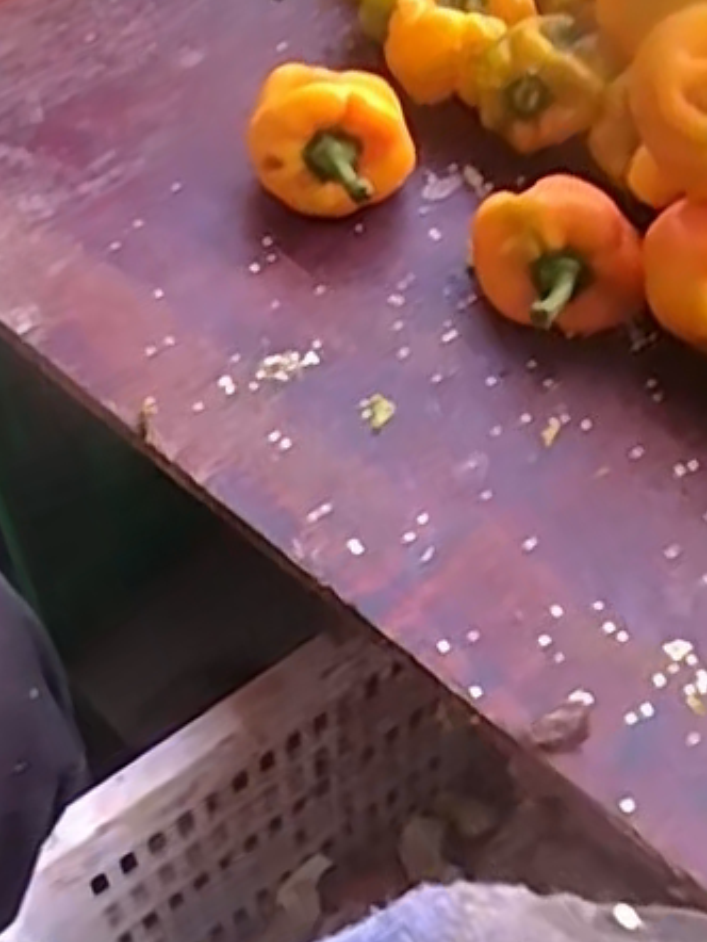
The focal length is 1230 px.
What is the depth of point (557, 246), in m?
0.544
